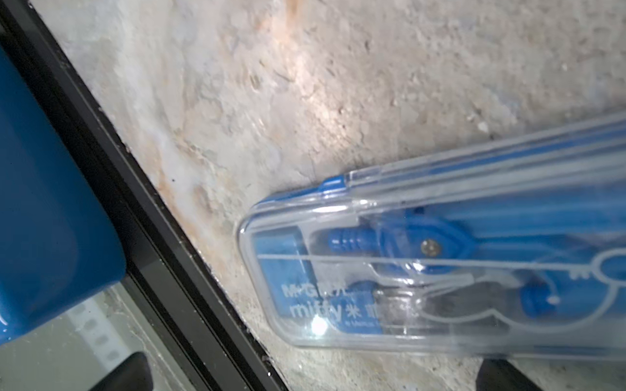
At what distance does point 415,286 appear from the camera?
10.4 cm

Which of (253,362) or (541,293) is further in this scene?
(253,362)

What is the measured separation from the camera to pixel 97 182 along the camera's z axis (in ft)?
0.492

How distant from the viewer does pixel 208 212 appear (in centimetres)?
13.2

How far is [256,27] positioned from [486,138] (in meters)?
0.072

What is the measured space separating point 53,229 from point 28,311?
30 mm

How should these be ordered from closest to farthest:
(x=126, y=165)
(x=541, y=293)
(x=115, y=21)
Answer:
(x=541, y=293) < (x=115, y=21) < (x=126, y=165)

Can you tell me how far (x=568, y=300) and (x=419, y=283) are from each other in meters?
0.037

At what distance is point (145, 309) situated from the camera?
16.8 cm

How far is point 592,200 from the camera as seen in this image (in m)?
0.078

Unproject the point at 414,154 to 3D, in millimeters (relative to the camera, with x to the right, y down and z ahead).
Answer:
(29, -11, 94)

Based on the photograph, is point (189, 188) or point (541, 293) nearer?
point (541, 293)

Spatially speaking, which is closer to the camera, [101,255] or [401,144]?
[401,144]

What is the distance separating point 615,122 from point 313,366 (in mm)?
125

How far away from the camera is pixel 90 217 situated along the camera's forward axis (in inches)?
5.75

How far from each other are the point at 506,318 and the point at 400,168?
0.051m

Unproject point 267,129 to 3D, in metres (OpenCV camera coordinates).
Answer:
(-0.015, -0.021, 0.109)

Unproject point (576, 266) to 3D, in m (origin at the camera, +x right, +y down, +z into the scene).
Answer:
(0.066, 0.017, 0.084)

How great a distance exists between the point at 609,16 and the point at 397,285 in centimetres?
8.1

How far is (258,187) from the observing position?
0.389 feet

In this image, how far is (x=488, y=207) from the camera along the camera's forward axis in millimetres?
87

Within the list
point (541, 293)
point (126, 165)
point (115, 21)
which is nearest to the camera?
point (541, 293)

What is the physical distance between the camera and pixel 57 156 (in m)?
0.142
